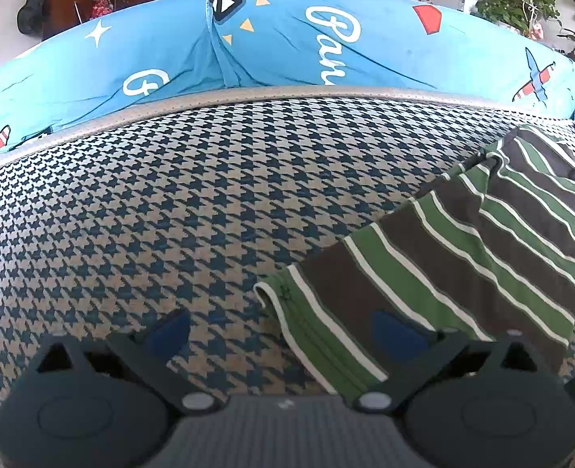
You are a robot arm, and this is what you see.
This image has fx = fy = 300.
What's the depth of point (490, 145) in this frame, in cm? Around 28.8 cm.
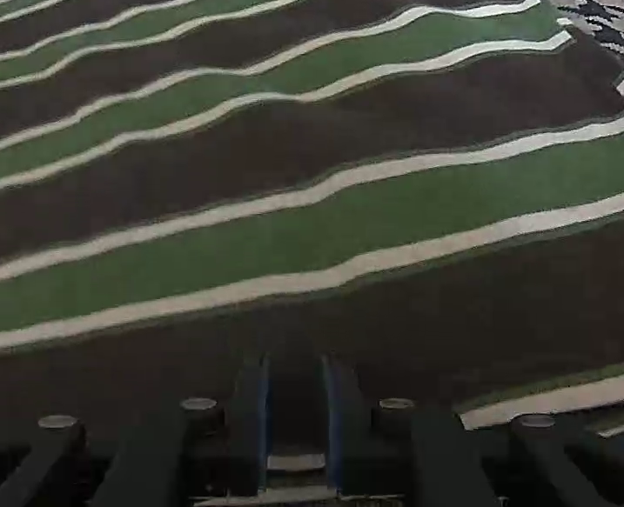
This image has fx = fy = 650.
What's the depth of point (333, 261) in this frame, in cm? Around 18.8 cm.
